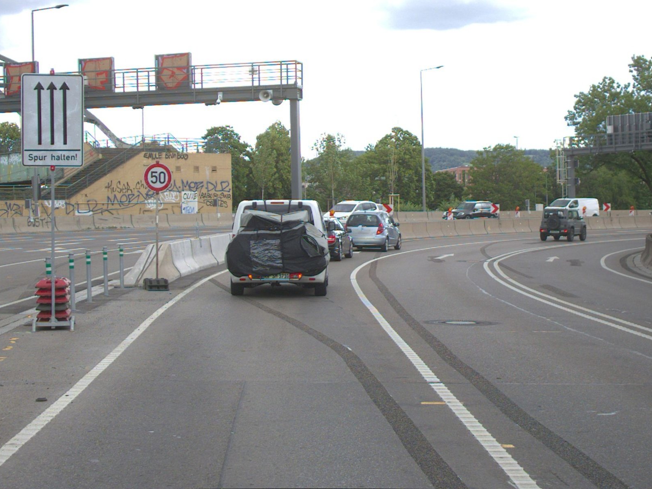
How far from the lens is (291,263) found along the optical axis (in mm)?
24849

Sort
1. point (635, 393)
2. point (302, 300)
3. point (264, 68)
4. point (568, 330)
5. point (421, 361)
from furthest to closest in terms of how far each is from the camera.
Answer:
point (264, 68) > point (302, 300) > point (568, 330) > point (421, 361) > point (635, 393)

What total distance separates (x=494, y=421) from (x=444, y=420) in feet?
1.29

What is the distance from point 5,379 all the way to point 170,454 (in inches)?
198

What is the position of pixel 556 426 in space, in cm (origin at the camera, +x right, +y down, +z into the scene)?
(178, 140, 1083)

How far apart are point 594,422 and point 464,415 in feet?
3.39

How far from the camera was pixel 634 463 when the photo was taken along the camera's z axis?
920 centimetres

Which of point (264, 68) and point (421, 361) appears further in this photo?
point (264, 68)

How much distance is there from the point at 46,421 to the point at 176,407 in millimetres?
1248

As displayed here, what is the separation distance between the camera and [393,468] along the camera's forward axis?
8869 mm

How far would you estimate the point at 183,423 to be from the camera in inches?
422

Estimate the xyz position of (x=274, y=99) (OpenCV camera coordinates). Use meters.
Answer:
(-2.06, -5.82, 56.22)

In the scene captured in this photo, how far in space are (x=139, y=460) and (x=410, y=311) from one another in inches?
587

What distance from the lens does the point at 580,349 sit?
17.4m

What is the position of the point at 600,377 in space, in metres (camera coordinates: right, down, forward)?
(2.77, 1.34, 14.15)

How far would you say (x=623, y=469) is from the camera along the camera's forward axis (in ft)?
29.5

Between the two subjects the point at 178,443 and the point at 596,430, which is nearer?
the point at 178,443

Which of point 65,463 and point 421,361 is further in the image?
point 421,361

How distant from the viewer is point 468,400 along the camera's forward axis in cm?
1231

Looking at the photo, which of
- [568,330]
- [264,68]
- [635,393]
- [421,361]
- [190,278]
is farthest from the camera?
[264,68]

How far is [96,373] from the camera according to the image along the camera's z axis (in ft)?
47.3

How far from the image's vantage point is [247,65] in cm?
5703

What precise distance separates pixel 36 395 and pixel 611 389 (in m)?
5.36
